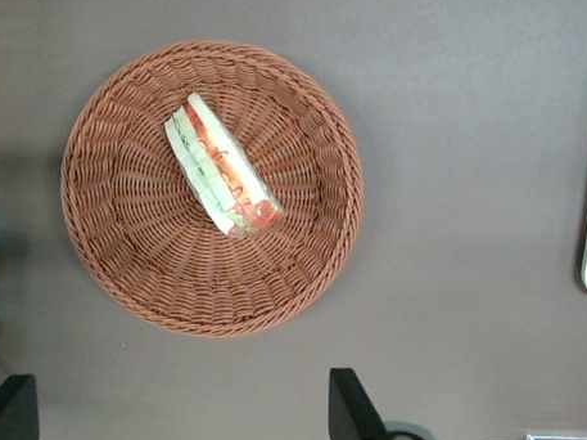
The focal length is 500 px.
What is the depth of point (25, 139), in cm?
52.3
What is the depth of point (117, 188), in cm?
52.2
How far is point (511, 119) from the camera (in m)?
0.521
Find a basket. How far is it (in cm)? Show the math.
Pixel: (118, 264)
Opposite edges: (61, 189), (362, 189)
Span in the image = 362 - 61 = 301 px
True span ≈ 29.1 cm
Depth = focal length × true span / span in the image = 500 × 29.1 / 301 = 48.3 cm
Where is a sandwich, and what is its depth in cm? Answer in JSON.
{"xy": [224, 166], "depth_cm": 42.9}
